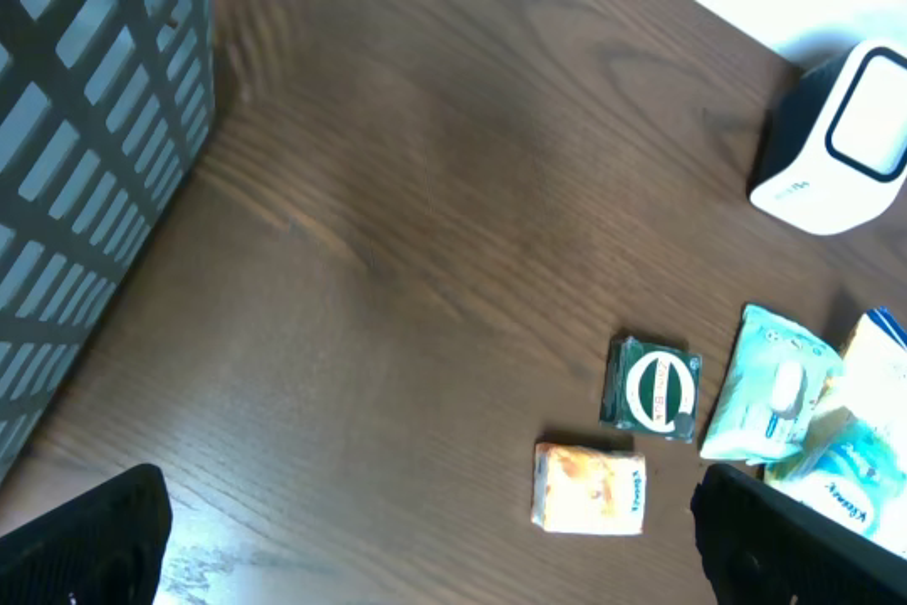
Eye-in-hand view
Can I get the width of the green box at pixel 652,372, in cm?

6.5 centimetres

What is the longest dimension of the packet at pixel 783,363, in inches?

4.4 inches

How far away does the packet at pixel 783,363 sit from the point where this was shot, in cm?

39.7 centimetres

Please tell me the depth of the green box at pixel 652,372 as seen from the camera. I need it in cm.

38.3 centimetres

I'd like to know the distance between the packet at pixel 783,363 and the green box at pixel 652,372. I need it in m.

0.104 metres

